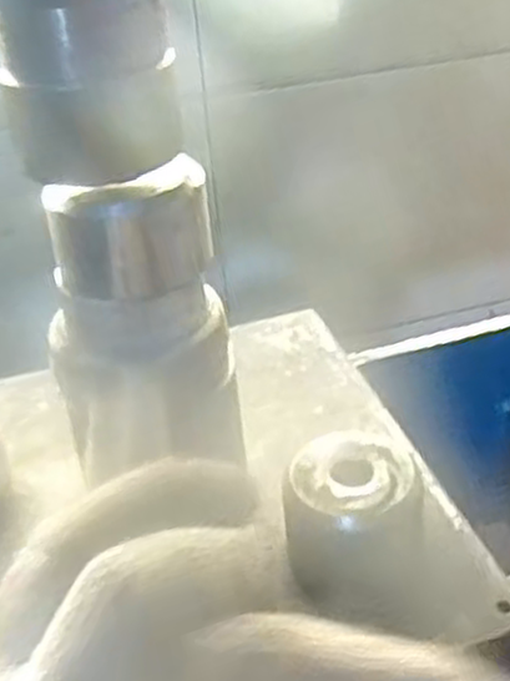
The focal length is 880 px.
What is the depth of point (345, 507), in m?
0.267
